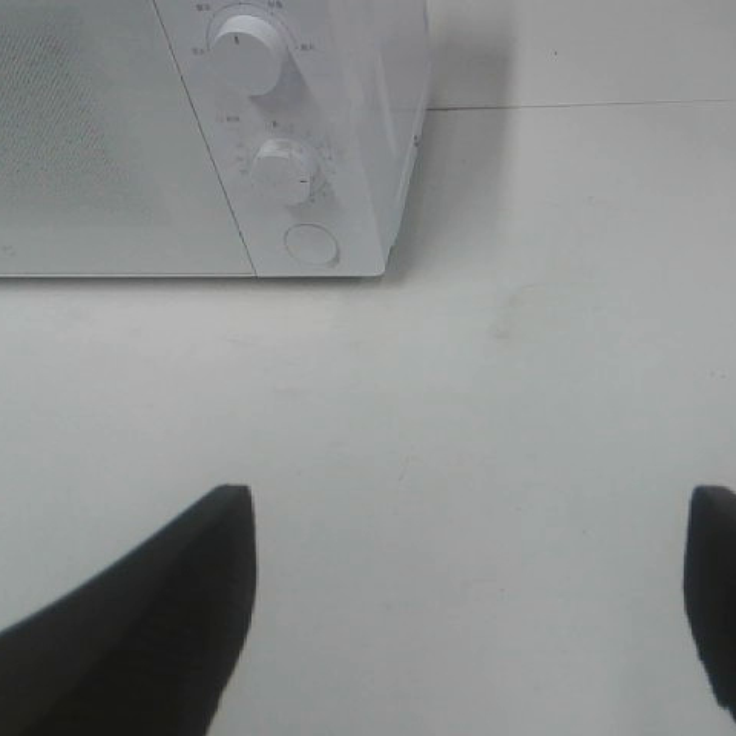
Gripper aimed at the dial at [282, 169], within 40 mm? No.
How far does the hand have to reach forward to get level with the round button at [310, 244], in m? Roughly 0.406 m.
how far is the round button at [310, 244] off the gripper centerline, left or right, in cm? Left 10.1 cm.
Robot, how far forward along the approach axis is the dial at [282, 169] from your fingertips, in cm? Roughly 36.0 cm.
